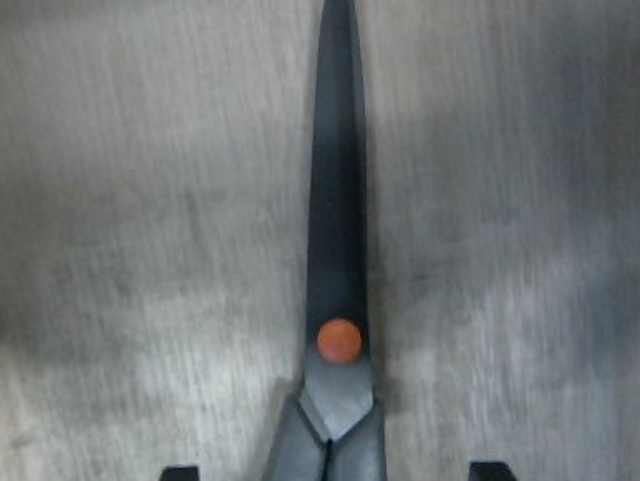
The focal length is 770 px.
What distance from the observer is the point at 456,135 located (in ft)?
0.563

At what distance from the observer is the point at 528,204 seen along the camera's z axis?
0.578ft

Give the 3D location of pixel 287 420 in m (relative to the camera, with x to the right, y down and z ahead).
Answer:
(-0.008, 0.042, 0.179)

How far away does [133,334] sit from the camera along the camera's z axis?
0.574ft

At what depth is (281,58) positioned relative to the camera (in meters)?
0.165

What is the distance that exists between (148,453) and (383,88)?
0.330 ft

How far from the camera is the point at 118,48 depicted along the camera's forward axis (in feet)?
0.532

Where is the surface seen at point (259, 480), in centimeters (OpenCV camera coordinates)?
(-1.5, 5.7, 18.5)

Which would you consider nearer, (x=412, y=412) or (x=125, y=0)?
(x=125, y=0)

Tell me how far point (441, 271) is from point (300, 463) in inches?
2.17

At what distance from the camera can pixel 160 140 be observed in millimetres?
167

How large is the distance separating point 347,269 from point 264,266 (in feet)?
0.062

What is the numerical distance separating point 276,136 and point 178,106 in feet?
0.073

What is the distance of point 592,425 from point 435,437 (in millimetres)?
38

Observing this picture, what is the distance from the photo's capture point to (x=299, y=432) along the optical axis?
0.178 m

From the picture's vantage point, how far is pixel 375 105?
16.9 centimetres

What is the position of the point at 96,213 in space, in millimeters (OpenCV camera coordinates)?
(-50, -6, 169)

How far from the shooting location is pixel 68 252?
0.558 ft

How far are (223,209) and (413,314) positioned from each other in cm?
5.0
